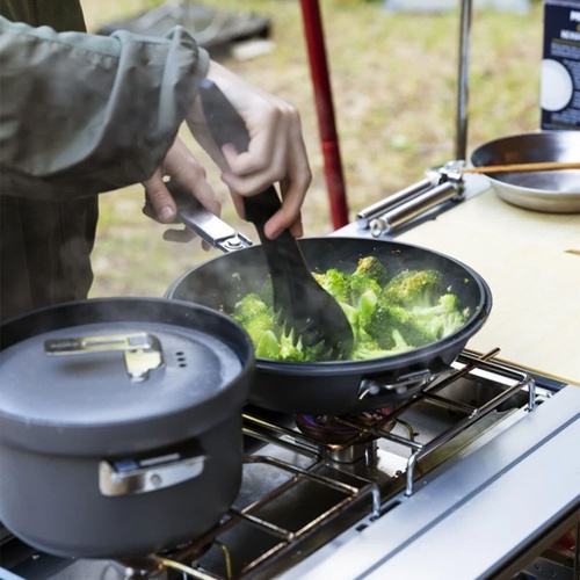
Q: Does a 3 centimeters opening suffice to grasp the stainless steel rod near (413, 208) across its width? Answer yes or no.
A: yes
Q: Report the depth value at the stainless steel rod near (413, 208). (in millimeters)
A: Close to 1427 millimeters.
